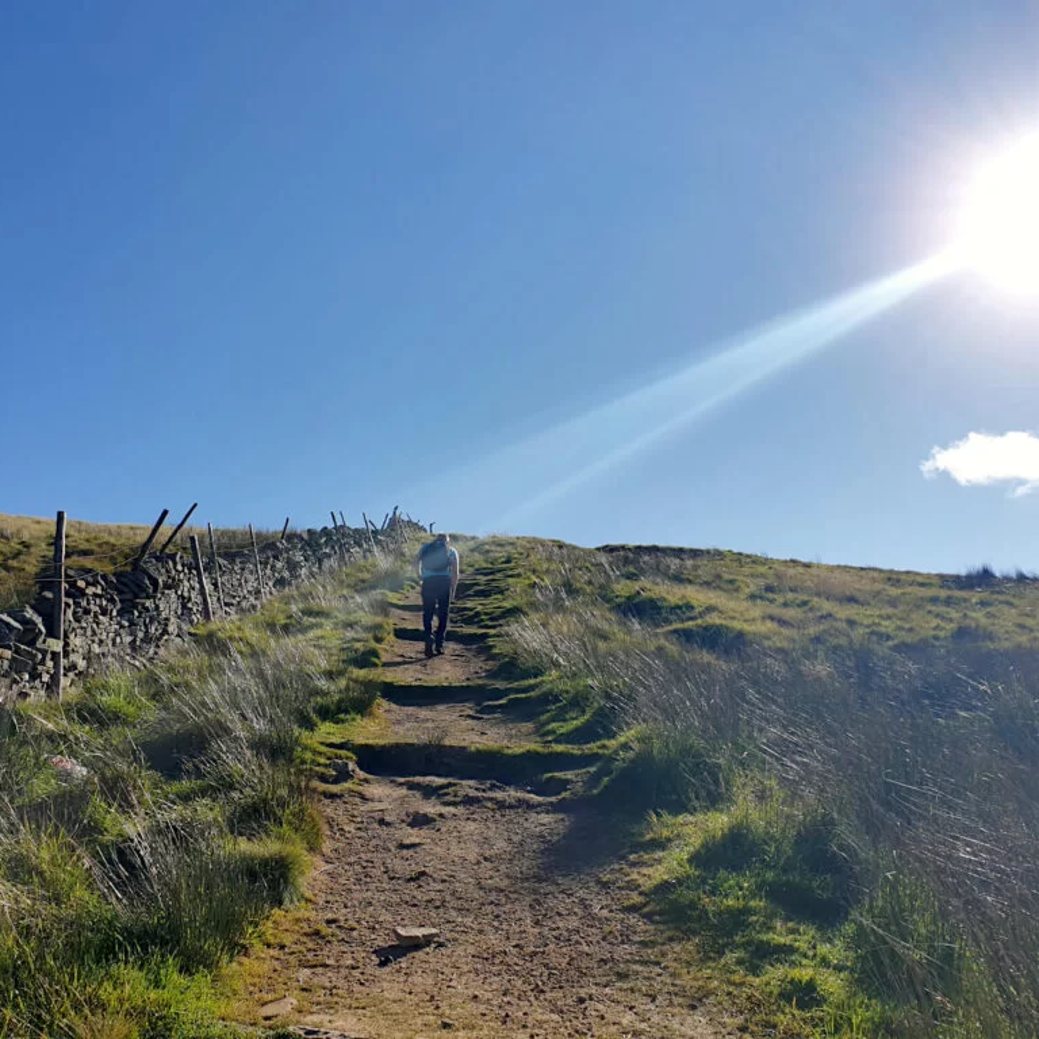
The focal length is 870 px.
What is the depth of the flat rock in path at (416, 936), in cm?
436.7
